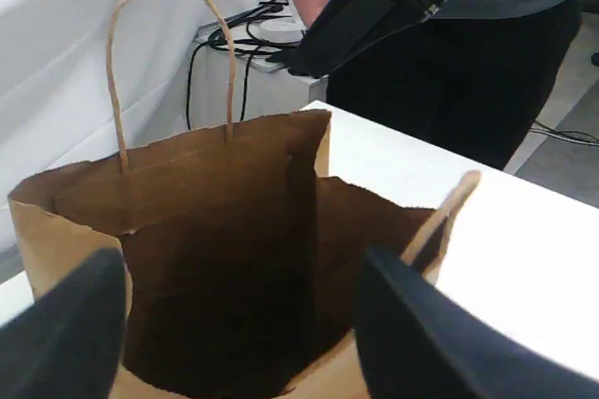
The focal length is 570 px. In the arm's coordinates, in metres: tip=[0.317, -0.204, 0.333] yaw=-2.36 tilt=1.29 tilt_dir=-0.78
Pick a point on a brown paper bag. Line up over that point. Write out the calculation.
Brown paper bag: at (243, 233)
Going straight down, the gripper lands: below the picture
Error right in the picture ≈ 0.003 m
Error up in the picture ≈ 0.239 m
Picture right, in the arm's axes = (cos(yaw), sin(yaw)) = (cos(-2.36), sin(-2.36)) = (-0.710, -0.704)
Picture up, in the arm's axes = (-sin(yaw), cos(yaw)) = (0.704, -0.710)
Move = error right · picture right + error up · picture up = 0.003 · (-0.710, -0.704) + 0.239 · (0.704, -0.710) = (0.166, -0.172) m
Goal = tip + move = (0.317, -0.204) + (0.166, -0.172) = (0.483, -0.376) m
Length of the move = √(0.166² + (-0.172)²) = 0.239 m
Lined up already (within 0.02 m)? 0.239 ≥ 0.02, so no
